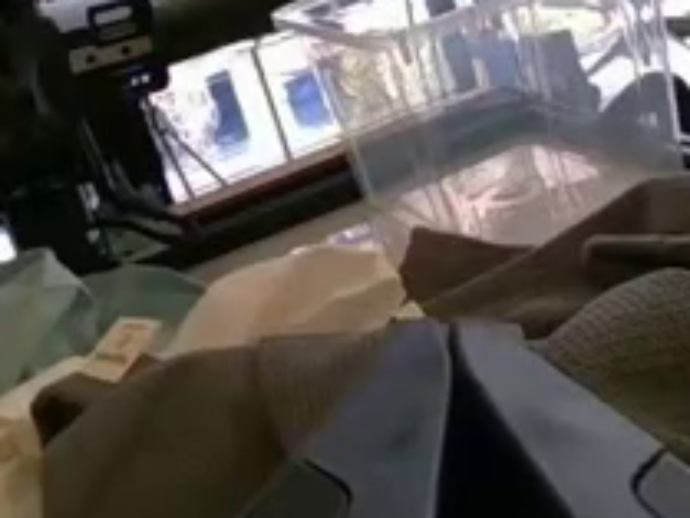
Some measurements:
Q1. Pixel (x=582, y=460) or pixel (x=133, y=295), which one's closer? Reply in plain English.
A1. Pixel (x=582, y=460) is nearer.

Q2. Is pixel (x=325, y=169) located more distant from the camera compared to pixel (x=170, y=18)? Return a boolean.
A2. false

Q3. ok so pixel (x=28, y=21) and pixel (x=546, y=328), which one is further away from the camera in this shot
Reply in plain English.
A3. Pixel (x=28, y=21).

Q4. I'd like the distance from the camera to pixel (x=84, y=212). Reply in plain English.
A4. It's 28.9 inches away.

Q5. How much is the distance from pixel (x=546, y=328) to pixel (x=28, y=21)? Reply in plain English.
A5. Best guess: 12.4 inches.

